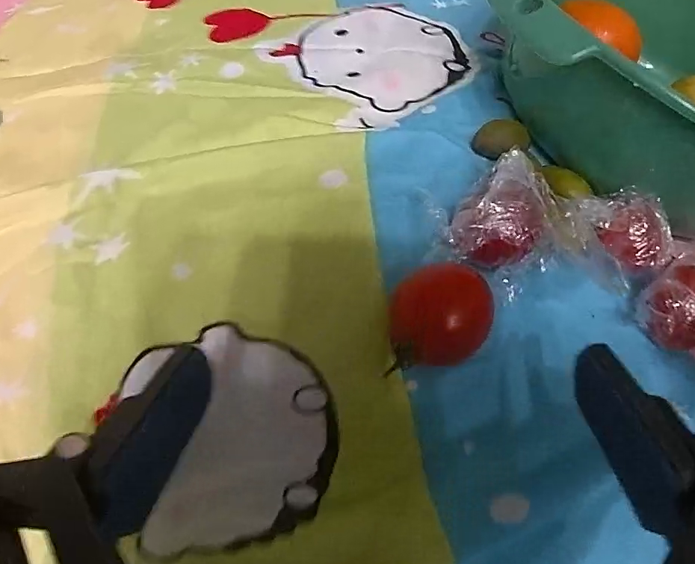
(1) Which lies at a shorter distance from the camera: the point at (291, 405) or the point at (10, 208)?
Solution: It looks like the point at (291, 405) is nearer.
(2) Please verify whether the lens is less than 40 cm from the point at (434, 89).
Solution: Yes.
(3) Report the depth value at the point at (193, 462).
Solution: It's about 12.1 cm away.
